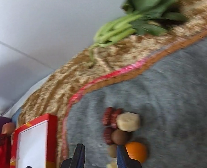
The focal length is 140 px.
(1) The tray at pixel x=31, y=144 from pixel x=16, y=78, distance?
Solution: It's about 26.2 centimeters.
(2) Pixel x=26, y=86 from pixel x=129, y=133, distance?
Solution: It's about 49.1 centimeters.
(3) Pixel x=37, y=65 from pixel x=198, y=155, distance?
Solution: It's about 46.0 centimeters.
